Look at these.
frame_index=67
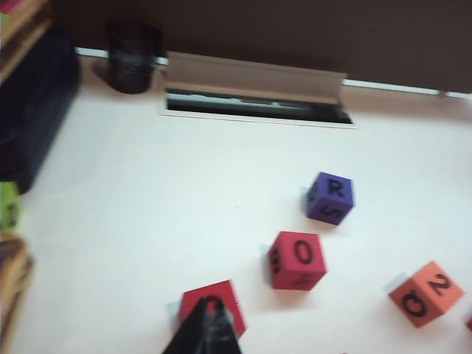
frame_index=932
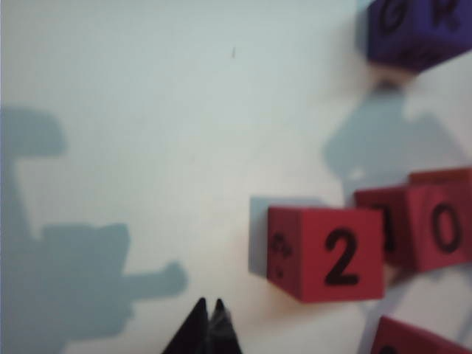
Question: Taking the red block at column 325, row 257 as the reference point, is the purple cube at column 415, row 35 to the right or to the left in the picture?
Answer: right

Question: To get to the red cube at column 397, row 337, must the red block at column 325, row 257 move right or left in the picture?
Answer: right

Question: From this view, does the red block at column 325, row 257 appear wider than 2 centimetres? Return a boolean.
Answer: true

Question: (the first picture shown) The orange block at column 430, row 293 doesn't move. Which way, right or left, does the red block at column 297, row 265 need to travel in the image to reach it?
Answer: right

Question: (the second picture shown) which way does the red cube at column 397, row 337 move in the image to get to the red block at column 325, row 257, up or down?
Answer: up

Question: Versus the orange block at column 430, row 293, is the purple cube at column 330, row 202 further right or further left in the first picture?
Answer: left

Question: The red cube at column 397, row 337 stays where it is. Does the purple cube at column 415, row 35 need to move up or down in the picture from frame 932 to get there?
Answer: down

